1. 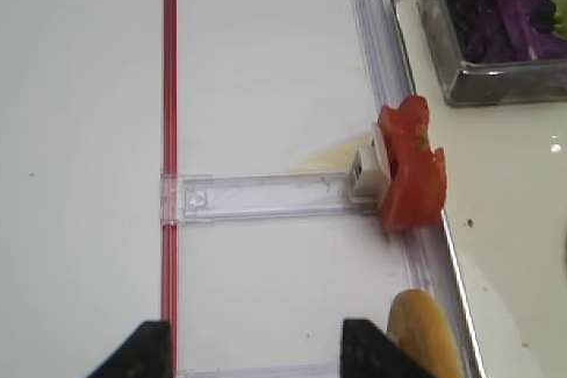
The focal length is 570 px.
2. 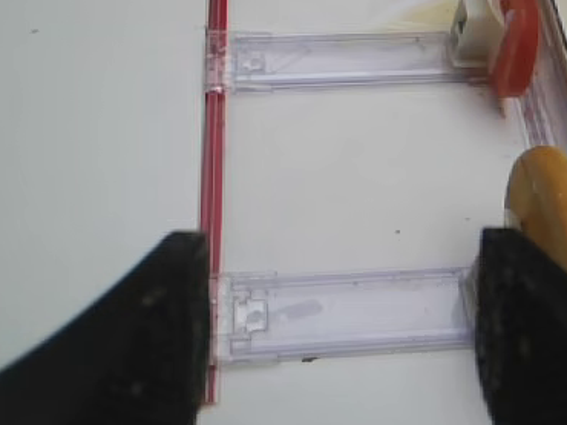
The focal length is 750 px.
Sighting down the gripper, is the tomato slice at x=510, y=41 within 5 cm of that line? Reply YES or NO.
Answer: NO.
